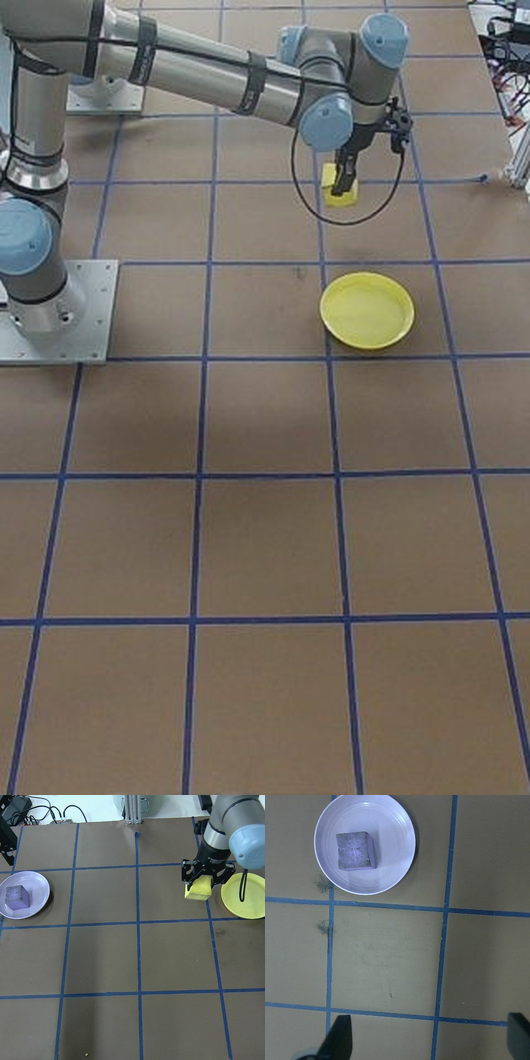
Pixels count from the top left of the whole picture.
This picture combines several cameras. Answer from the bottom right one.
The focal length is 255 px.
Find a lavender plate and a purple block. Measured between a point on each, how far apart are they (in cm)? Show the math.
Lavender plate: at (392, 829), depth ≈ 51.0 cm
Purple block: at (355, 850), depth ≈ 46.3 cm
Gap across the image ≈ 8.5 cm
Depth gap = 51.0 − 46.3 = 4.7 cm
Total distance = √(gap across the image² + depth gap²) = √(8.5² + 4.7²) = 9.7 cm
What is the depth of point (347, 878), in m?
0.526
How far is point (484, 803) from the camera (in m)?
0.499
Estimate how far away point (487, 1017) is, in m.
0.553
